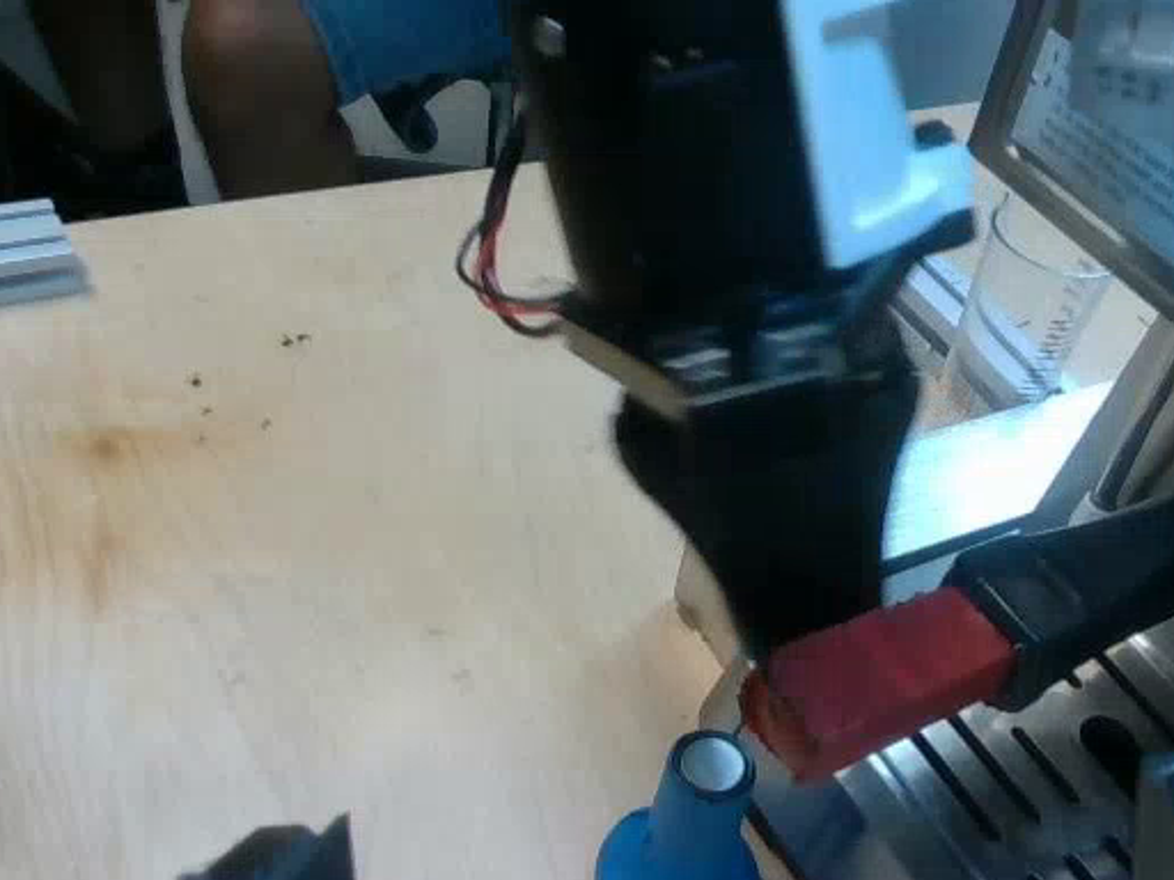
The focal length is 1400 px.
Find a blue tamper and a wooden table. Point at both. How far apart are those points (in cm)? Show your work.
Blue tamper: pixel (684, 860), depth ≈ 40.0 cm
Wooden table: pixel (306, 505), depth ≈ 51.8 cm
Difference in the image plane ≈ 17.8 cm
Depth difference = 51.8 − 40.0 = 11.8 cm
Straight-line distance = √(difference in the image plane² + depth difference²) = √(17.8² + 11.8²) = 21.4 cm
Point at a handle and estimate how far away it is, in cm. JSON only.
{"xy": [1154, 562], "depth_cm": 27.8}
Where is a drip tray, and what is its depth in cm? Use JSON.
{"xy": [1039, 803], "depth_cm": 41.3}
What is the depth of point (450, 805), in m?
0.441
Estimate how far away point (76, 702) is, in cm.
44.2
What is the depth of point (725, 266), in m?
0.220
